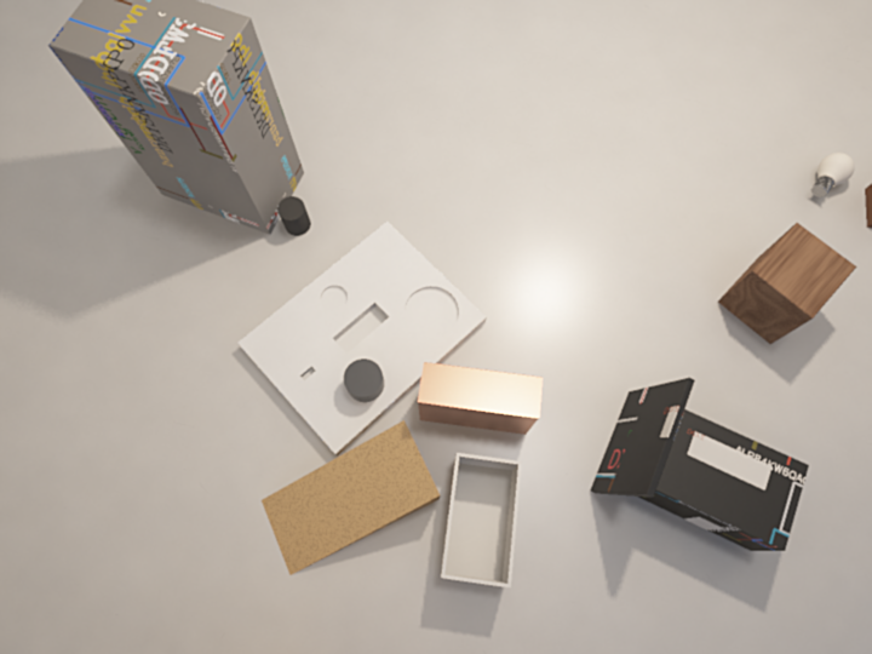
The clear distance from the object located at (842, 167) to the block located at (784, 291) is 3.2 in.
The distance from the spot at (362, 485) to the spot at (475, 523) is 3.6 in.
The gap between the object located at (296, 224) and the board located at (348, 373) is 1.8 in.
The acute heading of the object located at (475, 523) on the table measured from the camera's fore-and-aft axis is 7°.
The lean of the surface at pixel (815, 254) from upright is 90°.
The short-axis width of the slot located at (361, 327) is 0.7 in.
